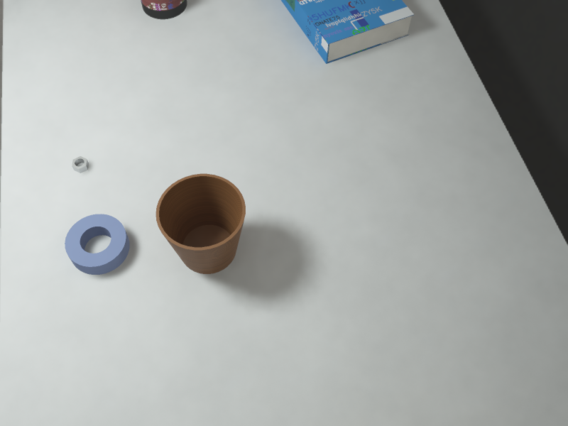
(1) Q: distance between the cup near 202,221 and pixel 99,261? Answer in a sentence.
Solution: A string stretched from the cup near 202,221 to pixel 99,261 would measure 0.115 m.
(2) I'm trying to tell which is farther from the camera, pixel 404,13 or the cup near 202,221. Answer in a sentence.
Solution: Between pixel 404,13 and the cup near 202,221, the one lying at greater depth is pixel 404,13.
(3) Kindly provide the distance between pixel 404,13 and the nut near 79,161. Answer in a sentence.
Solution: The vector from pixel 404,13 to the nut near 79,161 has a length of 0.451 m.
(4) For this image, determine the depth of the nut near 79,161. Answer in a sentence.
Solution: The distance from the camera to the nut near 79,161 is 0.707 m.
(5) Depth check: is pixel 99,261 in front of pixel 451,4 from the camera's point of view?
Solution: Yes
